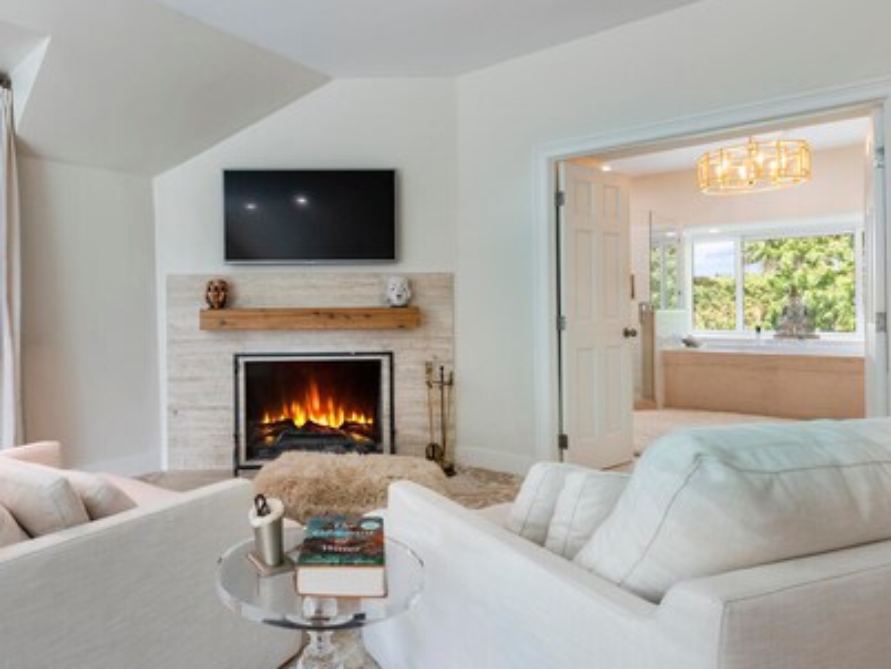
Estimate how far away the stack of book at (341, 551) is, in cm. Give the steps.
Edges: (295, 560), (386, 560)
Actual size ≈ 17.2 cm
Size in pixels = 386 - 295 = 91 px
Focal length ≈ 590 px
Depth = focal length × actual size / size in pixels = 590 × 17.2 / 91 = 111.5 cm
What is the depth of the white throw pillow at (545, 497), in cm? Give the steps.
Edges: (558, 462), (522, 537)
Actual size ≈ 20.0 cm
Size in pixels = √((558 - 522)² + (537 - 462)²) = 83 px
Depth = focal length × actual size / size in pixels = 590 × 20.0 / 83 = 142.2 cm
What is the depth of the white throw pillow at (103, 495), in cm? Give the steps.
Edges: (62, 470), (135, 504)
Actual size ≈ 20.2 cm
Size in pixels = √((135 - 62)² + (504 - 470)²) = 81 px
Depth = focal length × actual size / size in pixels = 590 × 20.2 / 81 = 147.1 cm
